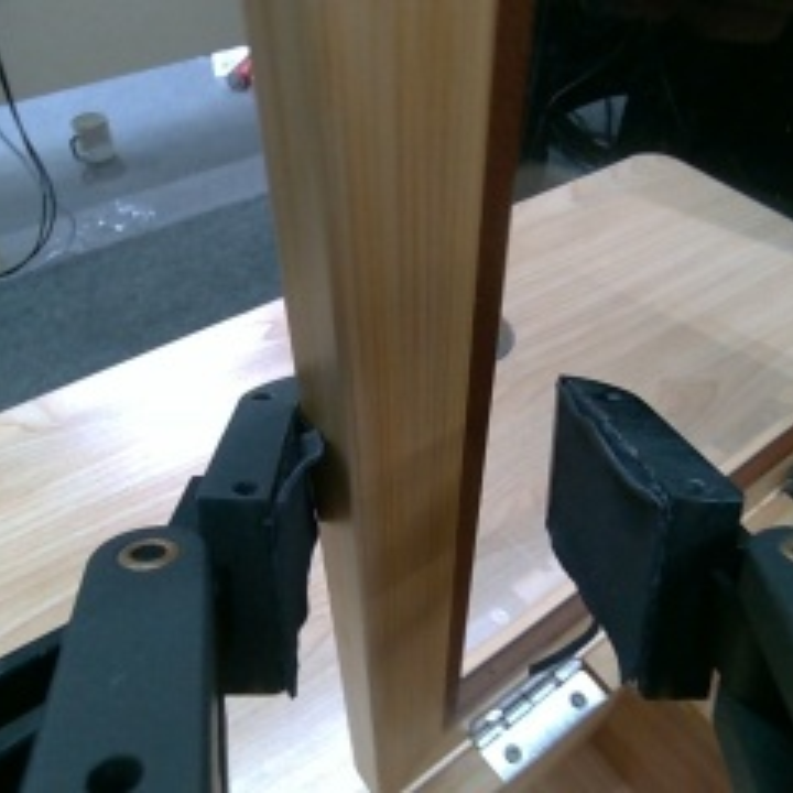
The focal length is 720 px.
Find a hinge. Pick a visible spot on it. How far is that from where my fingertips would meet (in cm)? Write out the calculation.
Where the fingertips would meet: at (434, 444), depth: about 11.4 cm
Hinge: at (536, 715), depth: about 18.9 cm
Forward = object depth - fingertip depth = 18.9 - 11.4 = 7.5 cm
Right of the fingertips: about 3.4 cm
Down from the fingertips: about 7.7 cm
Straight-line distance = sqrt(forward^2 + right^2 + down^2) = sqrt(7.5^2 + 3.4^2 + 7.7^2) = 11.3 cm
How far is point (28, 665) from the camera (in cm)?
6.7
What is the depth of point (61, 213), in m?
1.66
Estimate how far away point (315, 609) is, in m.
0.29
